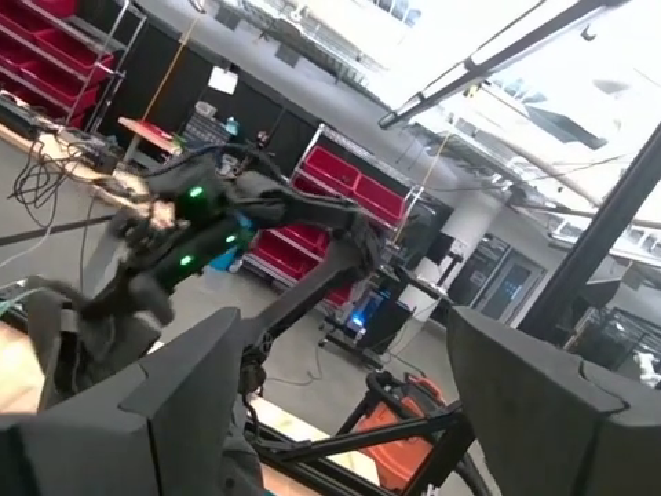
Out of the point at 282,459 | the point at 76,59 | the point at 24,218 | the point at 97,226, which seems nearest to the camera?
the point at 282,459

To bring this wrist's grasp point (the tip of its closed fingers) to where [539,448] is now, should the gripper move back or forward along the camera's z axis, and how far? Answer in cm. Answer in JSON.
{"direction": "back", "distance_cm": 3.6}

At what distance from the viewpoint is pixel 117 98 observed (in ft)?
15.243

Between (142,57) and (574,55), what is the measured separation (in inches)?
160.72

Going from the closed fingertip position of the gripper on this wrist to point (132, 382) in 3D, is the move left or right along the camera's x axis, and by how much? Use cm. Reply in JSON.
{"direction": "left", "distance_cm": 3.4}

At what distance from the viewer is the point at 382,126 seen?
5.128 meters

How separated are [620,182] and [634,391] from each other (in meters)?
0.764

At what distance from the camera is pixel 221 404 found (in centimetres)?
8.8

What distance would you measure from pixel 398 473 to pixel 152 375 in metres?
2.523

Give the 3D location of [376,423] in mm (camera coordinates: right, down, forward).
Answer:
(267, 1035, 2627)

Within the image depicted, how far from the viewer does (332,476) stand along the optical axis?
0.760 metres

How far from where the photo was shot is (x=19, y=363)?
0.592 metres

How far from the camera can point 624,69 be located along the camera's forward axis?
3380 millimetres

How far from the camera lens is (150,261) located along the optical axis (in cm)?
49.9

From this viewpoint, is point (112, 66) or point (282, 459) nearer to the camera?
point (282, 459)

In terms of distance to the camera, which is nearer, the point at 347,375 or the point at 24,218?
the point at 24,218

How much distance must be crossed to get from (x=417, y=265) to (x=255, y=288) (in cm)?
163.7

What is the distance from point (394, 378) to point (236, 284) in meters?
2.028

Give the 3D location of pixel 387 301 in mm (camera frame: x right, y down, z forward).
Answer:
(540, 510, 4314)

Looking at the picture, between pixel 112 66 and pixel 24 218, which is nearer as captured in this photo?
pixel 24 218

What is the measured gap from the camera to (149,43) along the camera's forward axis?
4.644 metres

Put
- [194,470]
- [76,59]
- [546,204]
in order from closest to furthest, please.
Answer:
1. [194,470]
2. [76,59]
3. [546,204]

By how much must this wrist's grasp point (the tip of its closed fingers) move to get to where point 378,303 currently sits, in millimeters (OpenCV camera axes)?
(444, 517, 4204)

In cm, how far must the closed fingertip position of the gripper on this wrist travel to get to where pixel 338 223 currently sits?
56.7

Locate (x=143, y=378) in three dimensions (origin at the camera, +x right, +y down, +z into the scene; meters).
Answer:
(-0.029, 0.020, 0.067)

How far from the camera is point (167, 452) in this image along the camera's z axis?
0.206ft

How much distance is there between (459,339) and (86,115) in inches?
211.19
